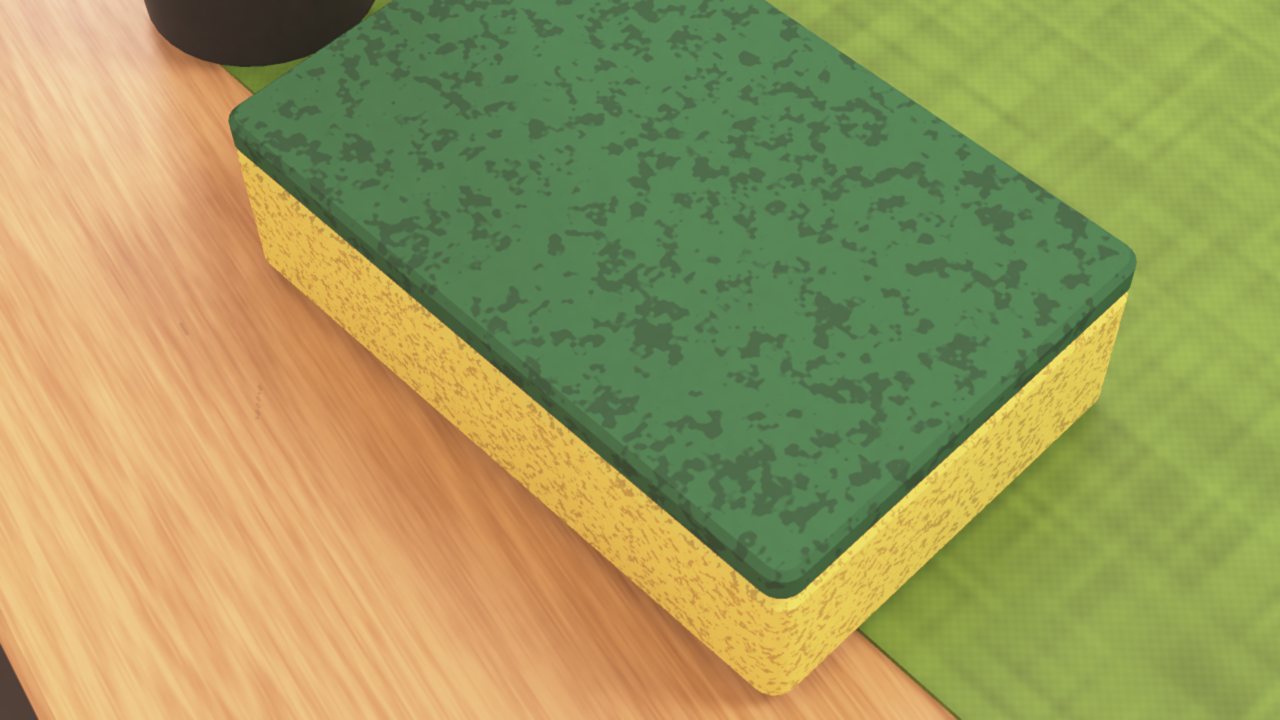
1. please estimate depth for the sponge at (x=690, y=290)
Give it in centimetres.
26.3 cm.
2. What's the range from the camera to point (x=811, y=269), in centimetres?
26.5 cm.
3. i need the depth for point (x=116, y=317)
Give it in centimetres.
30.5 cm.
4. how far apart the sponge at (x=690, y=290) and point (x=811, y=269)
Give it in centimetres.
1.6 cm.
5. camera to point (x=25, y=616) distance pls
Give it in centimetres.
27.5 cm.
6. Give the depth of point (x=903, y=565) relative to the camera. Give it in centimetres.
26.7 cm.
